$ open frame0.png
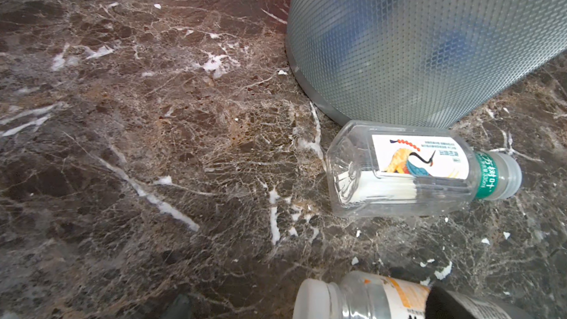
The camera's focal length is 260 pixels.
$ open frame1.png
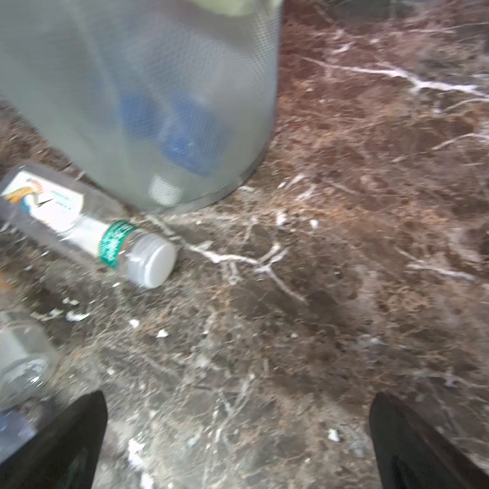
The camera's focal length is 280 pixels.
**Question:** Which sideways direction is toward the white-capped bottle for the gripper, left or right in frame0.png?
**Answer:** right

